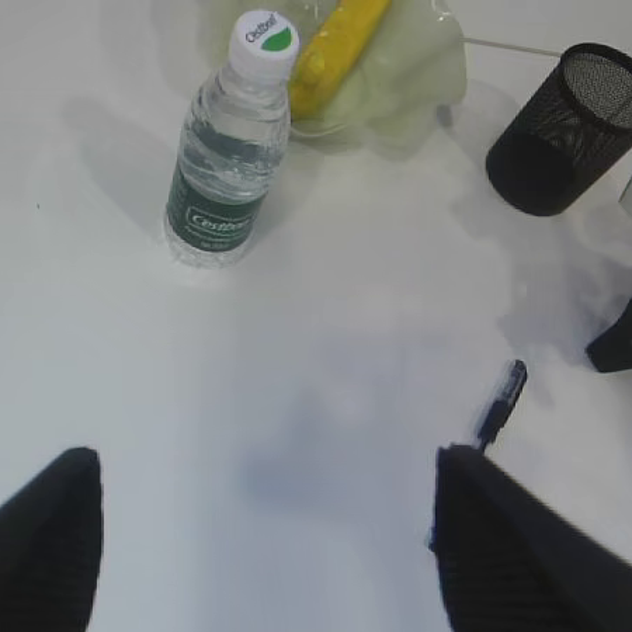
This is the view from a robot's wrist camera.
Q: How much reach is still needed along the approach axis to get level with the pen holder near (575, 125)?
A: 0.395 m
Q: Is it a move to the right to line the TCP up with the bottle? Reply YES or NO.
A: NO
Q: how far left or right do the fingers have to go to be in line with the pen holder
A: right by 0.214 m
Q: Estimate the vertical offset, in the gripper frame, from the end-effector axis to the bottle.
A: up by 0.025 m
